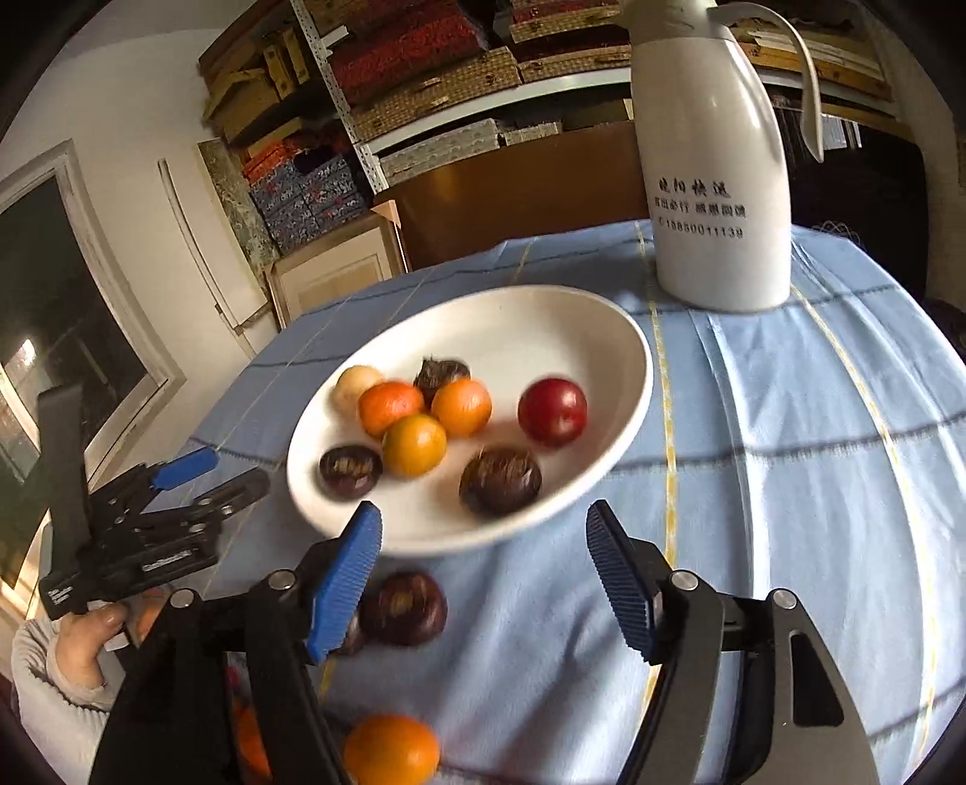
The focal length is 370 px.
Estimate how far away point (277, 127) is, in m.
1.01
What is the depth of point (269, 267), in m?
1.27
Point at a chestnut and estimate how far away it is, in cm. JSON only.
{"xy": [350, 470], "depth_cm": 21.9}
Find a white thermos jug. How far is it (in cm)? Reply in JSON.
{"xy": [709, 140], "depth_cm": 17.9}
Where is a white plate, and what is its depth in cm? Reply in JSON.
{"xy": [514, 336], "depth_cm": 31.3}
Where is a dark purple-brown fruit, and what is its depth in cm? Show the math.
Location: (501, 480)
Opposite edges: (460, 480), (541, 480)
Size in the image = 541 - 460 = 81 px
Actual size ~ 4.1 cm
Distance = focal length * actual size / size in the image = 370 * 4.1 / 81 = 18.7 cm
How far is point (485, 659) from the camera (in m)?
0.14
